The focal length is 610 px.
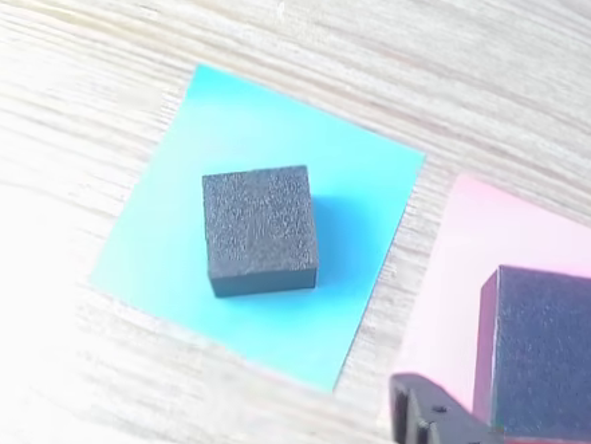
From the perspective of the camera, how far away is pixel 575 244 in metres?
0.27

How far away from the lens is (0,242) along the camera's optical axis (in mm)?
271

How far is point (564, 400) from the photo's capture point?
22.1 cm

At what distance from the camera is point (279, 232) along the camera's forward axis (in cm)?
25.0

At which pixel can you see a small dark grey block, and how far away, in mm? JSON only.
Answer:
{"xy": [257, 230], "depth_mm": 250}

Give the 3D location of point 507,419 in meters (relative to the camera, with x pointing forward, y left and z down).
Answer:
(0.220, -0.083, 0.078)

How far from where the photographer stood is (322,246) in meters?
0.27

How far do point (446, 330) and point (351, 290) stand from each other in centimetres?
4.6

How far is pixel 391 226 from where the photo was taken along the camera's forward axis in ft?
0.90

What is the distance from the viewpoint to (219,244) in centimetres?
24.9

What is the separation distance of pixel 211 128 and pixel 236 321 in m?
0.10

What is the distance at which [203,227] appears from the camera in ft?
0.90

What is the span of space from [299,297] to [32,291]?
125 mm

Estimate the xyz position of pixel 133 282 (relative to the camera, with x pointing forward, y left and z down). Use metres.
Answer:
(0.265, 0.072, 0.027)

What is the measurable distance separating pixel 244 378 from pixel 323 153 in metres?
0.11

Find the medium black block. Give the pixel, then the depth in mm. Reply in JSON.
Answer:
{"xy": [566, 353], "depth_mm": 228}
